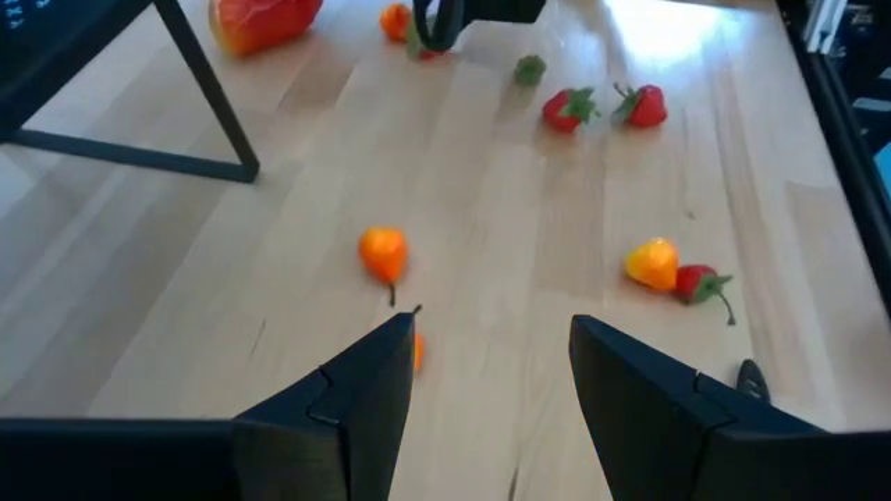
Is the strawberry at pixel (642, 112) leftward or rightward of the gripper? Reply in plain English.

To bring the tool in line with the strawberry at pixel (642, 112), nudge it right.

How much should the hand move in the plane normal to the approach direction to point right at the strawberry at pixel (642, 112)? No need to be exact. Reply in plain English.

To center the strawberry at pixel (642, 112) on the tool axis, the gripper moves 0.15 m right and 0.04 m up.

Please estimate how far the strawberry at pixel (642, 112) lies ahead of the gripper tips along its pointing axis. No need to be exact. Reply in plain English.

Depth-wise, along the approach, the strawberry at pixel (642, 112) lies in front of the fingers by 0.29 m.

